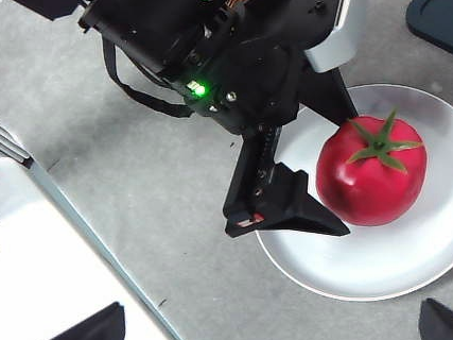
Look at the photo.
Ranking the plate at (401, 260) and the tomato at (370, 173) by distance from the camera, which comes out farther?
The plate.

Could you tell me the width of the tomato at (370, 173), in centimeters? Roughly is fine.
7cm.

